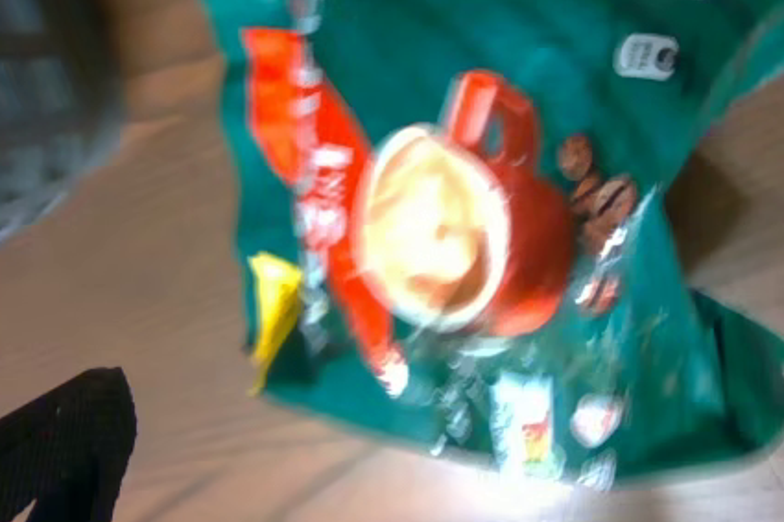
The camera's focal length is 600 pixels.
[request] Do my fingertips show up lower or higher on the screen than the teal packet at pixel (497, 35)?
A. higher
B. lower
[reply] B
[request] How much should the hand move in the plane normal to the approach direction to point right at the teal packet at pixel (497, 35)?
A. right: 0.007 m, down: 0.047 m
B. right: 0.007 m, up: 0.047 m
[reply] B
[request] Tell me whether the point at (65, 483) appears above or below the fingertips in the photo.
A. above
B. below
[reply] B
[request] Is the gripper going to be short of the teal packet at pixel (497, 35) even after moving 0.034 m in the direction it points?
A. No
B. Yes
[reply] B
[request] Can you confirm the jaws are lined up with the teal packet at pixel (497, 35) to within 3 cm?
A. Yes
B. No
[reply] B
